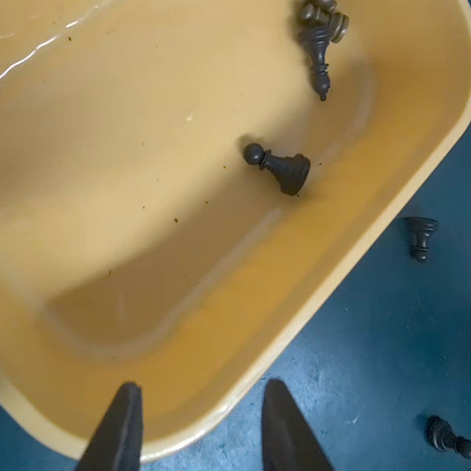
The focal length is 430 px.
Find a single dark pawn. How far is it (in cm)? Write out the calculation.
Pixel: (279, 168)
Edge pixels: (246, 162), (307, 178)
Span in the image = sqrt((307 - 246)**2 + (178 - 162)**2) = 63 px
True span ~ 3.3 cm
Depth = focal length * true span / span in the image = 430 * 3.3 / 63 = 22.5 cm
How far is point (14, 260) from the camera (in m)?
0.18
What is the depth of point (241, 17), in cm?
23.0
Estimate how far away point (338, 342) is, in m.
0.23
